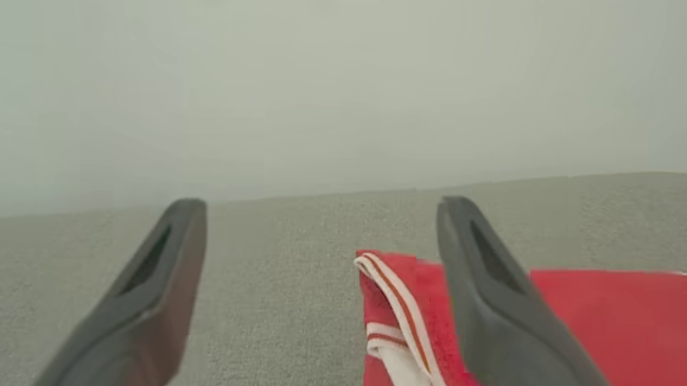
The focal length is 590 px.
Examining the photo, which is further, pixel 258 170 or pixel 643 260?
pixel 258 170

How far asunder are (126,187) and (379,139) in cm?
28.8

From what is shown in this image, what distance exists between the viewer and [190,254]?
3.74 inches

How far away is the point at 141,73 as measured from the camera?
0.58 meters

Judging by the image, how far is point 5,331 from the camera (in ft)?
1.17

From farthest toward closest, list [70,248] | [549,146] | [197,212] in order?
[549,146], [70,248], [197,212]

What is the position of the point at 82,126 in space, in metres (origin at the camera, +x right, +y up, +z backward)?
(-0.279, 0.071, -0.614)

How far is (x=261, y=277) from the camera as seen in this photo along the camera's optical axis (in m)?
0.38

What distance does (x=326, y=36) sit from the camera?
566 millimetres

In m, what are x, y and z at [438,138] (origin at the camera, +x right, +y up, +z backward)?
(0.101, 0.059, -0.626)

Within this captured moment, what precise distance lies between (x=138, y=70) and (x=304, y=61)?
169 mm

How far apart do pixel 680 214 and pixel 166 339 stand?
43.7 centimetres

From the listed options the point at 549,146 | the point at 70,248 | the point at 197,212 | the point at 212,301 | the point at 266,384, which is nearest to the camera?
the point at 197,212

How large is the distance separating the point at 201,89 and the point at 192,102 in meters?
0.02

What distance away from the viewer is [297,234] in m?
0.42

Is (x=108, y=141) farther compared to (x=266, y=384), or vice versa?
(x=108, y=141)

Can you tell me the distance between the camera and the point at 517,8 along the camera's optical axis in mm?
552

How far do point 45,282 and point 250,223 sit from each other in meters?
0.14

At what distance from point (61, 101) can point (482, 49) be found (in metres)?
0.44

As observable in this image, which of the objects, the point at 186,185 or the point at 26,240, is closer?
the point at 26,240

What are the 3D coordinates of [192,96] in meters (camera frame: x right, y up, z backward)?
(-0.157, 0.100, -0.597)

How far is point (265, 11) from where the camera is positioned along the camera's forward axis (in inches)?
21.73

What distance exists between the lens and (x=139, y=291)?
3.27 inches
